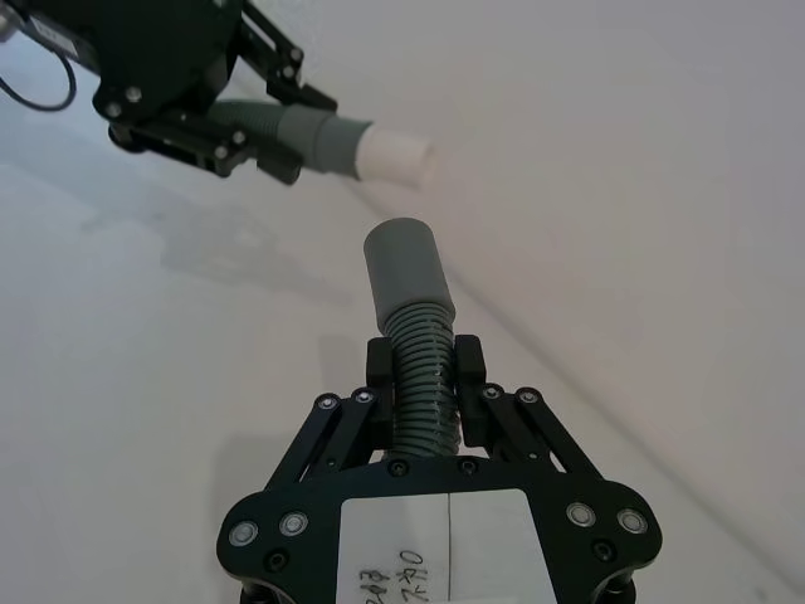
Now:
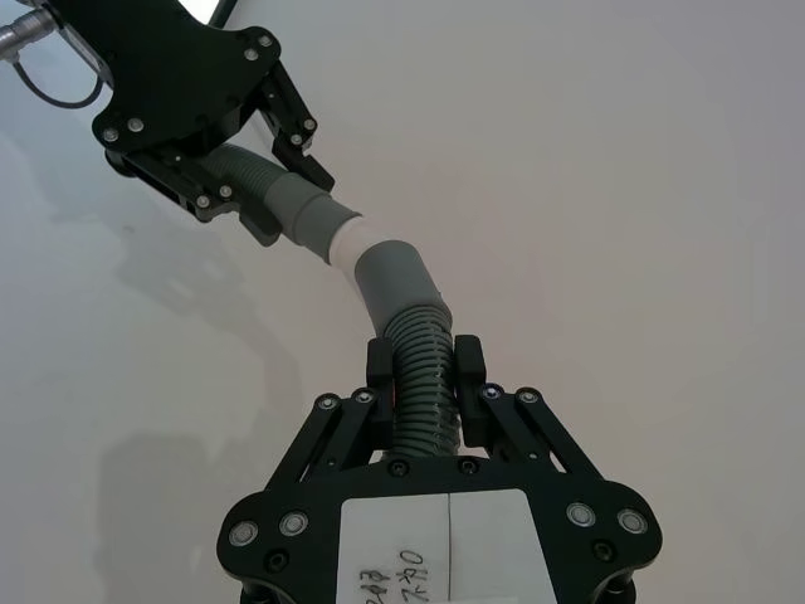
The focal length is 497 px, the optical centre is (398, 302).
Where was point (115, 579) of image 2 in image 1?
hidden
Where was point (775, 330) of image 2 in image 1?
out of view
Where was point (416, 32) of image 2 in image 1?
out of view
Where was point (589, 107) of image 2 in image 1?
out of view
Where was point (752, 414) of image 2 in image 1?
out of view
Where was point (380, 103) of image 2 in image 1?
out of view
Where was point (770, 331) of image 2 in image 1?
out of view
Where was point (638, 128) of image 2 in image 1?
out of view
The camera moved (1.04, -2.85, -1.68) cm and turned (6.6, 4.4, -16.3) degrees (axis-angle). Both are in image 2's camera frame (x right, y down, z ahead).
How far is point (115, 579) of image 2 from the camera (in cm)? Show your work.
Same point in image 1: hidden, so can't triangulate
Depth by eye ≈ 24.8 cm
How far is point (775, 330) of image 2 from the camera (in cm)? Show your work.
Same point in image 1: out of view, so can't triangulate
Depth by eye ≈ 33.5 cm
